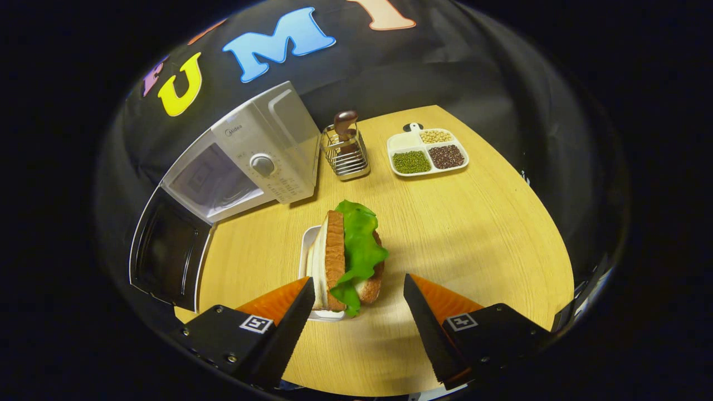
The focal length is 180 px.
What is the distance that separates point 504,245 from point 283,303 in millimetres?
278

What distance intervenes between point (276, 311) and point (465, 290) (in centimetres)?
21.8

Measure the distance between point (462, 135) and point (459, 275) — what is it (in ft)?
1.160

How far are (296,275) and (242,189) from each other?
0.318 m

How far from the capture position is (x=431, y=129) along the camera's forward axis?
0.364 meters

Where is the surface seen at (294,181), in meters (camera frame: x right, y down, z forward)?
(-0.117, -0.050, 0.316)

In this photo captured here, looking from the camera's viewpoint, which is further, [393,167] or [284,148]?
[393,167]

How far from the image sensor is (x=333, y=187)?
14.61 inches

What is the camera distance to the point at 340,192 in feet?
1.158

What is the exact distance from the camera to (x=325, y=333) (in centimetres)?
19.2

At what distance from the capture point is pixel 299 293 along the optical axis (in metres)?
0.109

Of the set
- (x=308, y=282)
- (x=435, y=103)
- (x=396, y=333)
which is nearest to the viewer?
(x=308, y=282)

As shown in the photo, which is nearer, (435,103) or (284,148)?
(284,148)

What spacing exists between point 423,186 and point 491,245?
164mm

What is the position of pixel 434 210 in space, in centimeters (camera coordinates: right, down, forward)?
(12.0, 1.1, 26.3)

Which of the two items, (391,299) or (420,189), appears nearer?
(391,299)

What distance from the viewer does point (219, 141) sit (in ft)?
0.676

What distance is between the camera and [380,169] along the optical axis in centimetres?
36.0

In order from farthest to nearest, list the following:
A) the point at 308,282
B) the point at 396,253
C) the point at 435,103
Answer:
the point at 435,103 > the point at 396,253 > the point at 308,282

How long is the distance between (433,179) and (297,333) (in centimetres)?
31.6

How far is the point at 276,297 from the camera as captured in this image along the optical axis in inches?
3.84

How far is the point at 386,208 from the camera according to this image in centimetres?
29.8

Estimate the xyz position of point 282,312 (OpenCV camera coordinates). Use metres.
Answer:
(-0.045, 0.073, 0.081)
